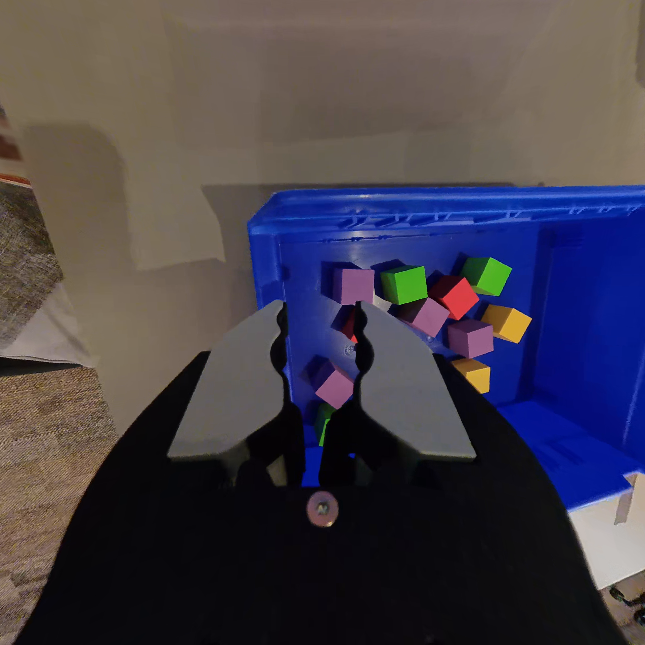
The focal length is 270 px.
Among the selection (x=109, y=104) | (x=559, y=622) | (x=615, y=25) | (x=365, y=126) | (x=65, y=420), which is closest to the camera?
(x=559, y=622)

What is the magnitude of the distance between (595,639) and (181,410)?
3.43 inches

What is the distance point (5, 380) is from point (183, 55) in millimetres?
1119

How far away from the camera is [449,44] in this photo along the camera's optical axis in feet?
0.65

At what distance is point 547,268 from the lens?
263 mm

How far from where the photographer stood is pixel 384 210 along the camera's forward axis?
0.12 metres

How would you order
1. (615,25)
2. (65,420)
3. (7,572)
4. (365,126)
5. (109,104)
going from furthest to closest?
(7,572) > (65,420) > (615,25) > (365,126) > (109,104)

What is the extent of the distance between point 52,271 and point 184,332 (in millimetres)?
194

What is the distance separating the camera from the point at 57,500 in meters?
0.91

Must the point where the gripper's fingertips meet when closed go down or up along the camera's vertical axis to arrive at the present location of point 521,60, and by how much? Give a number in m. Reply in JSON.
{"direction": "up", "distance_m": 0.198}

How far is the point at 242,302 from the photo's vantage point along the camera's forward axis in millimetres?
208

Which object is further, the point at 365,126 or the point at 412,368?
the point at 365,126

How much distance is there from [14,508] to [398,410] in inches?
56.58

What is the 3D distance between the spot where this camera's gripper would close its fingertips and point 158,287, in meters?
0.13

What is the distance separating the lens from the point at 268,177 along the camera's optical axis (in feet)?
0.63

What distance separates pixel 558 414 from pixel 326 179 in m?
0.32

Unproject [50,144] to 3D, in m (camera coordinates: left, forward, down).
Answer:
(0.162, 0.162, -0.106)

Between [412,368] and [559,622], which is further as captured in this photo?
[412,368]

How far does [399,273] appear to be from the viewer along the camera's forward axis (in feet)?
0.66

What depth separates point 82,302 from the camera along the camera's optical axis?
0.604ft

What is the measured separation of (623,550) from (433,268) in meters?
0.58

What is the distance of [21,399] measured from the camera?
82.4 cm

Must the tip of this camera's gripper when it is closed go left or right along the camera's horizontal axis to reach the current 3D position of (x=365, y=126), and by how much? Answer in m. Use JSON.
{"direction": "right", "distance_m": 0.032}

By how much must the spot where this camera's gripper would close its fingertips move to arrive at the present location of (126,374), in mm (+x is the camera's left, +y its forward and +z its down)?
(145, 56, 47)

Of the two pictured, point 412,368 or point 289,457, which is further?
point 289,457

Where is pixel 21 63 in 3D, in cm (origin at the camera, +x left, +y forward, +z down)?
(16.8, 15.1, -14.5)

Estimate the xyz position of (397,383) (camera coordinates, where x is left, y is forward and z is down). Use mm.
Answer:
(-23, 82, 18)
